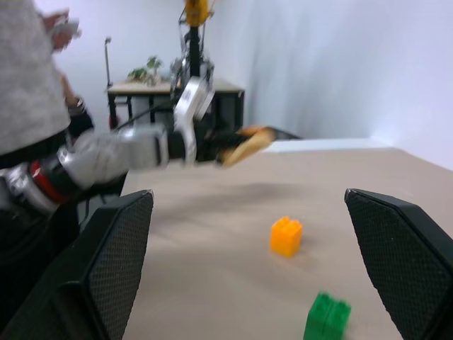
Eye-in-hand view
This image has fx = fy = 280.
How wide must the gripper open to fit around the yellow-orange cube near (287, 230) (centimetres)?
Close to 4.0 centimetres.

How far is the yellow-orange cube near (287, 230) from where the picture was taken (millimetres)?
I'd estimate 358 millimetres.

